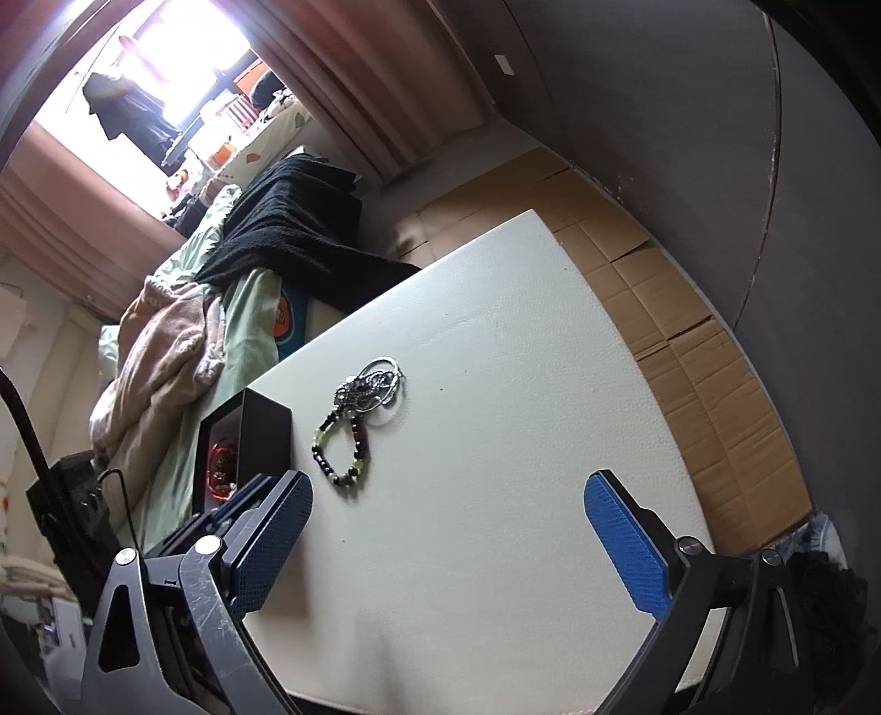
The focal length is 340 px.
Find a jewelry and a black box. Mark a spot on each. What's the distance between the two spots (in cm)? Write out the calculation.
Jewelry: at (365, 390), depth ≈ 27.0 cm
Black box: at (249, 421), depth ≈ 25.9 cm
Difference in the image plane ≈ 11.0 cm
Depth difference = 27.0 - 25.9 = 1.1 cm
Total distance = √(difference in the image plane² + depth difference²) = √(11.0² + 1.1²) = 11.1 cm
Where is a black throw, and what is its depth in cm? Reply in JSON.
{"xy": [292, 224], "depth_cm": 73.2}
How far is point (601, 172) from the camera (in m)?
0.73
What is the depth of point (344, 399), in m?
0.27
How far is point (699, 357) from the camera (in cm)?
51.4
